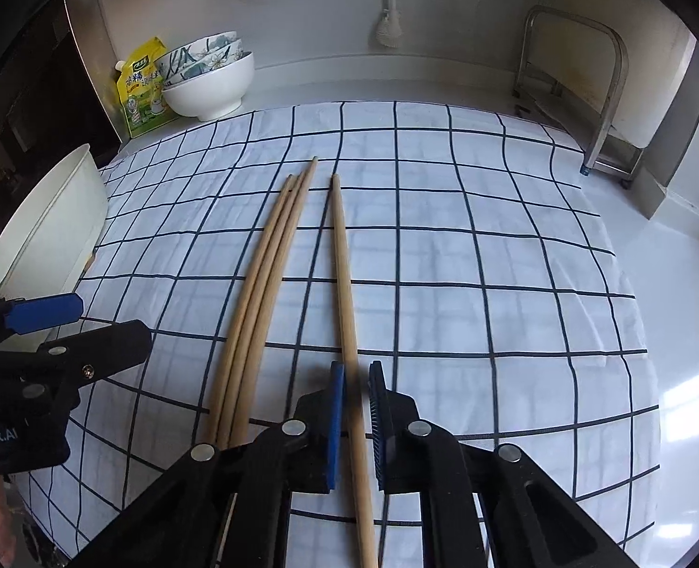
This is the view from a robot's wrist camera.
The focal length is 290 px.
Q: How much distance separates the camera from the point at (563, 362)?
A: 115 mm from the camera.
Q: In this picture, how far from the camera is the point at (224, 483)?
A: Close to 59 mm.
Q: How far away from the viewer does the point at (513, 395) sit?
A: It's about 111 mm away.
